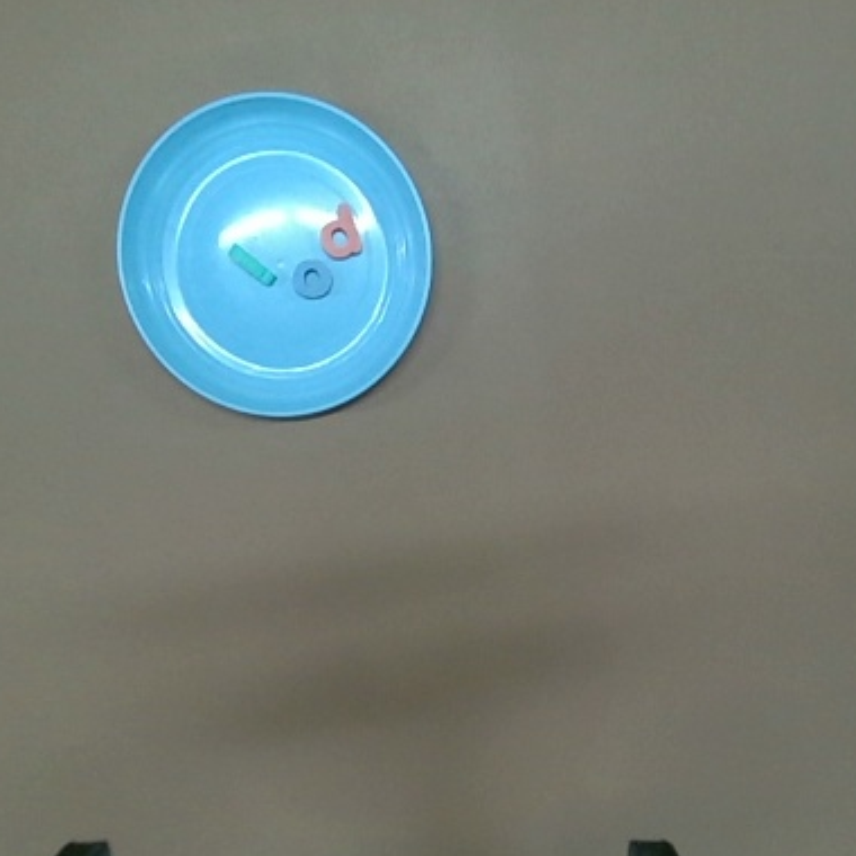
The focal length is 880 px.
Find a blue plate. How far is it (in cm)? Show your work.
Pixel: (242, 341)
Endpoints: (274, 93), (274, 417)
Size in the image = 417 - 93 = 324 px
True size: about 20.1 cm
Distance from the camera = focal length * true size / size in the image = 880 * 20.1 / 324 = 54.6 cm
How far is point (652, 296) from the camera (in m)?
0.59
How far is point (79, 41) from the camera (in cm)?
54.1
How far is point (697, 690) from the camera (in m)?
0.66
